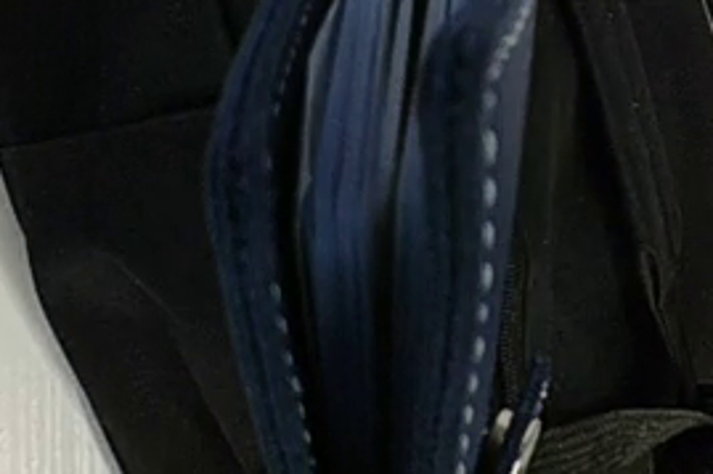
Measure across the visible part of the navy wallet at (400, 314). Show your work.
Actual span ≈ 1.8 cm
Edge pixels: (227, 316), (505, 314)
Span in pixels = √((505 - 227)² + (316 - 314)²) = 278 px
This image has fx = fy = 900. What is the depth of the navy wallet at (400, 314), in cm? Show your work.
Depth = focal length · actual span / span in pixels = 900 · 1.8 / 278 = 5.8 cm
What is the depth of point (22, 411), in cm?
26.5
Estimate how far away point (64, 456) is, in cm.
27.6
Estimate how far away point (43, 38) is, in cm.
22.6
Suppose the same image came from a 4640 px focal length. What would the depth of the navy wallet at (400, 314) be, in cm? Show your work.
Depth = focal length · actual span / span in pixels = 4640 · 1.8 / 278 = 30.0 cm
